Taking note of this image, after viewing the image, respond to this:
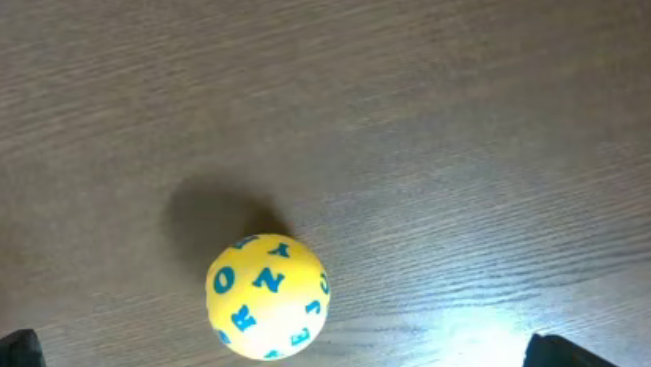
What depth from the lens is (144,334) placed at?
303 millimetres

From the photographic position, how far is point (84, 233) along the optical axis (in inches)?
11.38

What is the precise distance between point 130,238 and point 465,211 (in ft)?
0.664

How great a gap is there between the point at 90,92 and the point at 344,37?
0.148 metres

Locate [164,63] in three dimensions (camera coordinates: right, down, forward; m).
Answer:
(-0.091, -0.068, 0.282)

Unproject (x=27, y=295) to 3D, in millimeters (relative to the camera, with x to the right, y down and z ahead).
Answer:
(-175, 66, 289)

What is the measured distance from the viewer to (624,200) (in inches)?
13.18

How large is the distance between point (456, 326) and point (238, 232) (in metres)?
0.150

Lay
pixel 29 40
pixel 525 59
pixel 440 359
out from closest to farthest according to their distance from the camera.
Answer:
pixel 29 40 < pixel 525 59 < pixel 440 359

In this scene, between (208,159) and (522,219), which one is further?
(522,219)

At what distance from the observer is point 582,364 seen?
8.2 centimetres

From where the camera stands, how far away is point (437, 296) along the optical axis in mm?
326

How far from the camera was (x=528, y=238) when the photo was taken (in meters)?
0.329

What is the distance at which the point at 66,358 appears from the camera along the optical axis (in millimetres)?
298

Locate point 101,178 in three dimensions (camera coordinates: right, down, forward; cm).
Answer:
(-12.9, -0.3, 28.6)

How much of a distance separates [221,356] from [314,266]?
9.8 cm

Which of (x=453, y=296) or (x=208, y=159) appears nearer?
(x=208, y=159)

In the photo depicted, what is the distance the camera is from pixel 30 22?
0.268 metres

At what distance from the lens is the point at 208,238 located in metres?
0.300

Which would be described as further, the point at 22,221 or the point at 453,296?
the point at 453,296

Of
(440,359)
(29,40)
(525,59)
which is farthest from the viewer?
(440,359)

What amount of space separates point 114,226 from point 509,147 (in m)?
0.241

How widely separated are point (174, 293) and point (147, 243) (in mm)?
35
